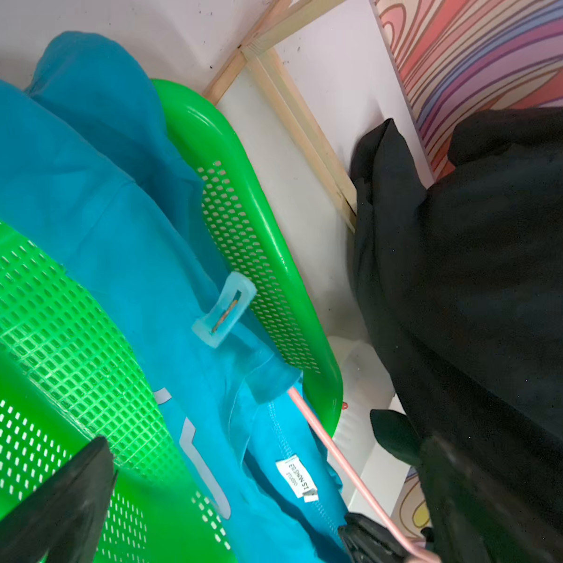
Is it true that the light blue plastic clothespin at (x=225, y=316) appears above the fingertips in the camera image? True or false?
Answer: True.
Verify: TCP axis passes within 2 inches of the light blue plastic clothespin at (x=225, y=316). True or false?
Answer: True
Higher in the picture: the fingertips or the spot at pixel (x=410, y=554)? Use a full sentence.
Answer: In the picture, the fingertips appear higher than the spot at pixel (x=410, y=554).
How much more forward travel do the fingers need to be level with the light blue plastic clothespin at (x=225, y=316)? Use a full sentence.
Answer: Along where the gripper points, the separation between its tips and the light blue plastic clothespin at (x=225, y=316) is 8.2 centimetres.
